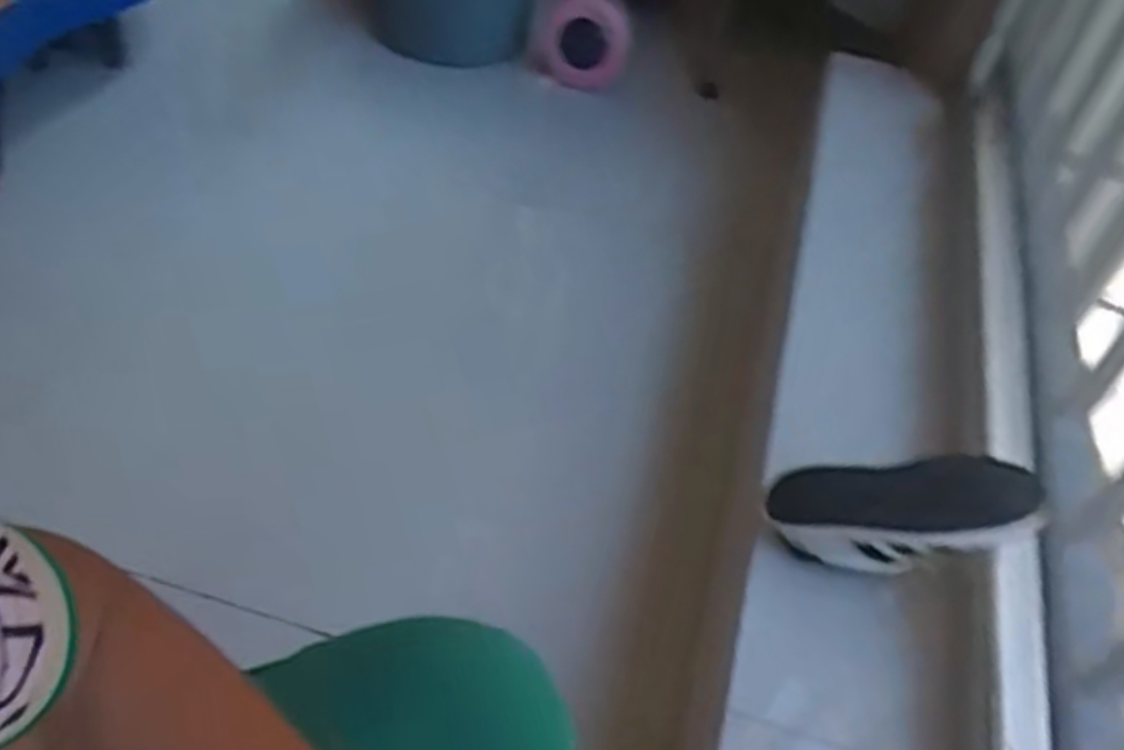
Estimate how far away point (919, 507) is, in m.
0.752
